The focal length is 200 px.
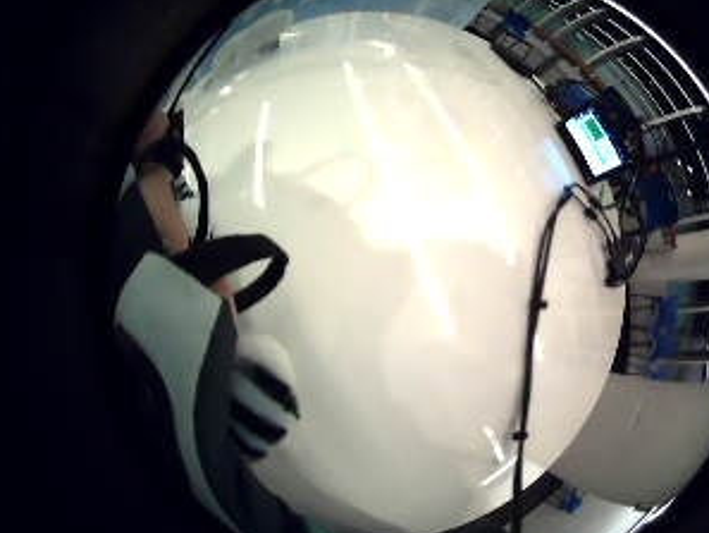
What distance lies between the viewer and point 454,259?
0.117m

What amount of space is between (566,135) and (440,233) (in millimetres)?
346

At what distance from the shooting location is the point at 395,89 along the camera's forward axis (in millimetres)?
136

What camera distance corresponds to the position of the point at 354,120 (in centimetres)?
12.9

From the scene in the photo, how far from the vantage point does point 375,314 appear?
0.367 ft

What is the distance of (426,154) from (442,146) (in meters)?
0.020

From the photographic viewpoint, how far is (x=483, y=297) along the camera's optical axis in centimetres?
11.4

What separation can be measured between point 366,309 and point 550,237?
7.09 inches

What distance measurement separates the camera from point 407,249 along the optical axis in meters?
0.117

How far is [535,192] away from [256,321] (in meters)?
0.264

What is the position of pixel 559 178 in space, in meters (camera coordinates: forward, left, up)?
(0.132, -0.252, 0.120)

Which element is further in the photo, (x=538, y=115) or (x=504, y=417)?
(x=538, y=115)

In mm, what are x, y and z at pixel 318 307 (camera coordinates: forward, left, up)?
(112, 21, -23)

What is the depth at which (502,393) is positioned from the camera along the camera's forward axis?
0.342 feet

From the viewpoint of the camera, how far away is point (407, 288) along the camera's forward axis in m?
0.114

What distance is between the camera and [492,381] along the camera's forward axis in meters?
0.106

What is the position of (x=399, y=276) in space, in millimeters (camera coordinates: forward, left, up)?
(115, -27, -6)

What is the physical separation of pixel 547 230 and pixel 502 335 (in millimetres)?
117

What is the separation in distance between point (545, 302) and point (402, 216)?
0.473ft
